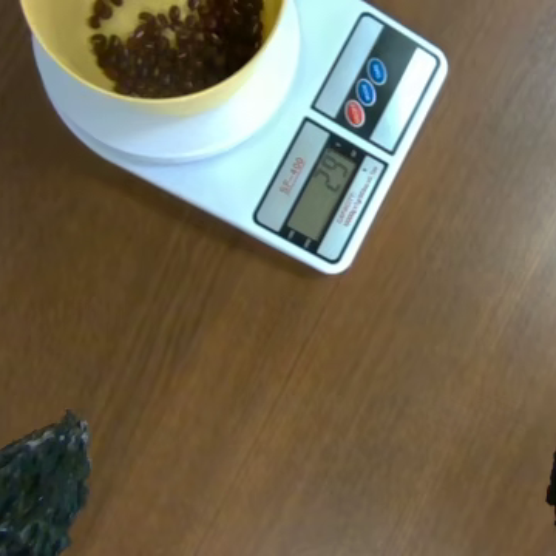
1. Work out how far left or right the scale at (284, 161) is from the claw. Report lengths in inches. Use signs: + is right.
-1.0
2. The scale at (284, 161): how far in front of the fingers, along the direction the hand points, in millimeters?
215
